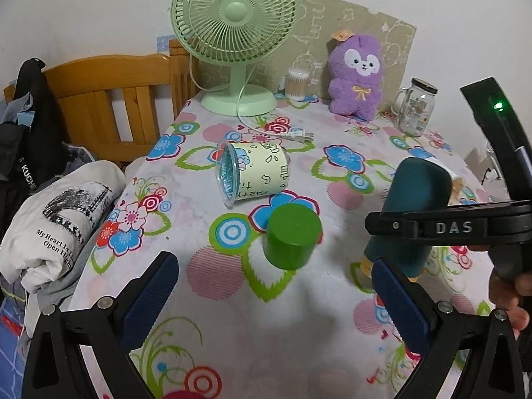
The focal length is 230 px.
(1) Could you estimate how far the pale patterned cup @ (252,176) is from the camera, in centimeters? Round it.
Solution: 25cm
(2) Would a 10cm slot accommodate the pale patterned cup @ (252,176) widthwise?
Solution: yes
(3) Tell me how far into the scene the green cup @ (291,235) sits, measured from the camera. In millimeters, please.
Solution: 201mm
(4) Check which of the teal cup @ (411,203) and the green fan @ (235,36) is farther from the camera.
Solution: the green fan
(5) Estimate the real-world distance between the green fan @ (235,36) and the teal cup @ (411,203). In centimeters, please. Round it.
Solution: 35cm
